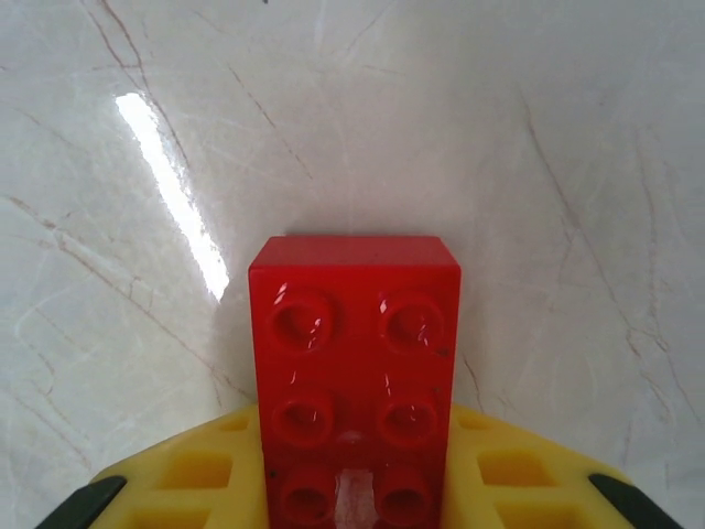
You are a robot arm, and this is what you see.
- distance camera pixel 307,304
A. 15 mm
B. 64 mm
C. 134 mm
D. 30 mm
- B.
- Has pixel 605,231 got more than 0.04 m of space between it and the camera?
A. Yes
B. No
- A.
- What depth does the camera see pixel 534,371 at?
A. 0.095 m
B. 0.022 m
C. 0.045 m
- A.
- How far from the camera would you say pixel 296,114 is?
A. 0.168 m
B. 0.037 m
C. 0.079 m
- C.
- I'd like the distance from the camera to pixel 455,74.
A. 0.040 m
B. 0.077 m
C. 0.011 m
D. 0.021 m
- B.
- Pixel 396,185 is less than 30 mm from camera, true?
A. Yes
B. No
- B.
